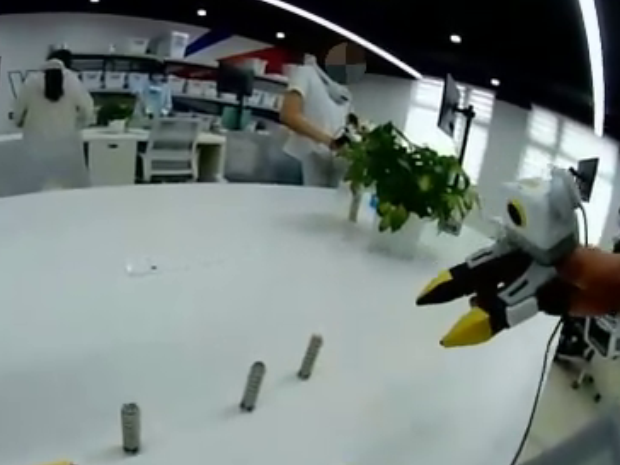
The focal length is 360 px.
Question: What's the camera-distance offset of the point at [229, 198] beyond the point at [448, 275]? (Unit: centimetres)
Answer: ~77.8 centimetres

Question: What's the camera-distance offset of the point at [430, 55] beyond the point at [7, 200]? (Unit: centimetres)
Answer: ~458.1 centimetres

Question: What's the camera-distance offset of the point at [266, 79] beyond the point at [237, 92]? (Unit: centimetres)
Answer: ~156.7 centimetres

